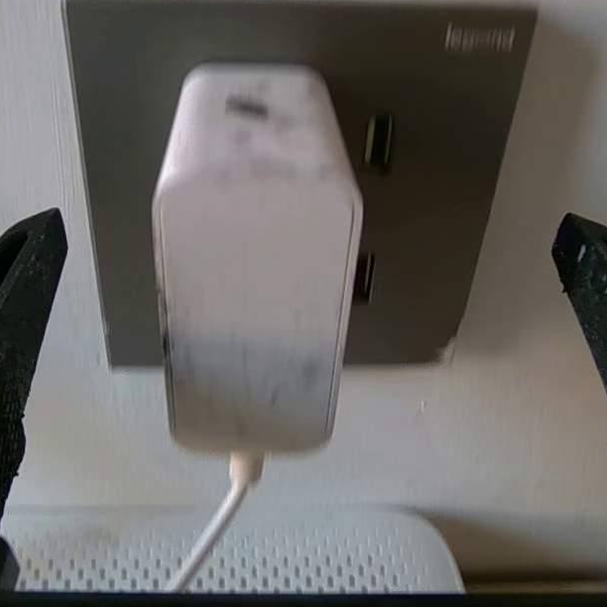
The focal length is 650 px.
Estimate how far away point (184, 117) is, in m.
0.105
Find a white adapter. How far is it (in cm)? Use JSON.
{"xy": [259, 201], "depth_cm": 8.7}
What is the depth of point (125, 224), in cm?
14.0
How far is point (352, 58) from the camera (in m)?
0.124
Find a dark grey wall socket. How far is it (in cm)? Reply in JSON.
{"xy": [418, 62], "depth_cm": 12.5}
